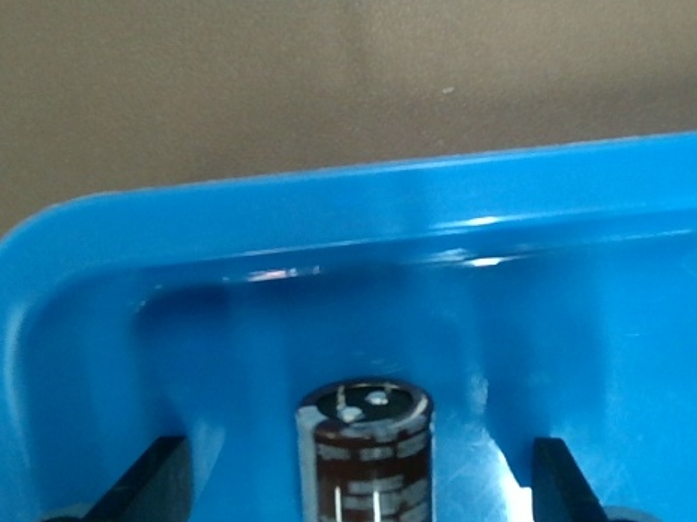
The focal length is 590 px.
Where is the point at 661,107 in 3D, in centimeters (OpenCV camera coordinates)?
(7.4, -3.6, 13.1)

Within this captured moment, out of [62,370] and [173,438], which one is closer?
[62,370]

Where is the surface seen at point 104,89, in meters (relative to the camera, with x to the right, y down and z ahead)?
(-0.056, -0.039, 0.137)

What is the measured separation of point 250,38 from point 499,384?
10.1 centimetres

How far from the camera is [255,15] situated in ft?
0.43

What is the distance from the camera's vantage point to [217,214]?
10.9cm

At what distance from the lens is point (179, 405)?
0.15m

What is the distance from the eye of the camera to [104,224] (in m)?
0.11

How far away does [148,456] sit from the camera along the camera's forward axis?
0.469ft

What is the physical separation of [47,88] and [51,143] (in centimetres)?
1.3

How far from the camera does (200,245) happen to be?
109mm

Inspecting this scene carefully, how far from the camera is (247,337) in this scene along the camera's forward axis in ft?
0.47

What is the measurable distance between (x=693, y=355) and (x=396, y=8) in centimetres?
11.1

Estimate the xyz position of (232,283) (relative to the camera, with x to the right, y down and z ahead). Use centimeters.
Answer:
(-2.7, 0.5, 14.1)

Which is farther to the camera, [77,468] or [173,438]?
[173,438]

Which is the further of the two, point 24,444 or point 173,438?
point 173,438

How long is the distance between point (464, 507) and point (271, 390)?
0.06 m

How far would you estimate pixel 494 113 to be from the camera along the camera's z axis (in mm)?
134

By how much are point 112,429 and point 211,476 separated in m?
0.03

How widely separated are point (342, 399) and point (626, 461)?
2.99 inches

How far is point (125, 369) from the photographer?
0.14 meters
